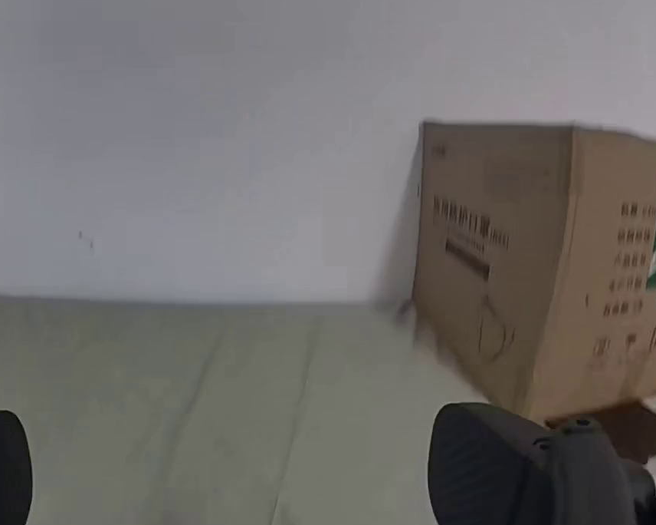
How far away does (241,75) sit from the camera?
1024 millimetres

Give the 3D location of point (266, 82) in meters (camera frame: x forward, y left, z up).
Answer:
(1.041, 0.145, 0.457)

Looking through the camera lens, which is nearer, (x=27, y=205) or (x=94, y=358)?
(x=94, y=358)

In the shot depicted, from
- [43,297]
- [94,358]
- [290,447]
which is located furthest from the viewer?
[43,297]

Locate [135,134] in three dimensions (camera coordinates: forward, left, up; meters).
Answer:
(1.016, 0.492, 0.331)

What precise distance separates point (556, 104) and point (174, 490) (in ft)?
4.489

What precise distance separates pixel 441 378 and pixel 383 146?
2.006 feet

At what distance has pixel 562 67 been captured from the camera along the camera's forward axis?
115.8 cm

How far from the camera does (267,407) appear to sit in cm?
73.5

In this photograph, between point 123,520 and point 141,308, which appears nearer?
point 123,520

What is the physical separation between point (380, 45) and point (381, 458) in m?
0.962

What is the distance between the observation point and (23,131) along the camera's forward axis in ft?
3.106

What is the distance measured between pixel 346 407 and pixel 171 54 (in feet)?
3.016

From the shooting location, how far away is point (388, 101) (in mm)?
1112

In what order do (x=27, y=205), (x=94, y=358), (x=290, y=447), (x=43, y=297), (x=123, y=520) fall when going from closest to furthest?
(x=123, y=520)
(x=290, y=447)
(x=94, y=358)
(x=27, y=205)
(x=43, y=297)

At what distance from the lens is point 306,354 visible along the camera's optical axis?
3.062 ft

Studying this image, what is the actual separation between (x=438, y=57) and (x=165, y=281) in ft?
3.204

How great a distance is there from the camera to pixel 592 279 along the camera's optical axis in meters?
0.651

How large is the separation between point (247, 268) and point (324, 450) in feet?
2.107

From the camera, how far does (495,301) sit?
2.700 feet

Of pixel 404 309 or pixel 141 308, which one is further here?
pixel 404 309

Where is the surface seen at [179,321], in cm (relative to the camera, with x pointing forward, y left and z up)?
(102.5, 35.9, -15.1)

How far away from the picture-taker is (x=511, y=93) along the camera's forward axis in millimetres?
1160
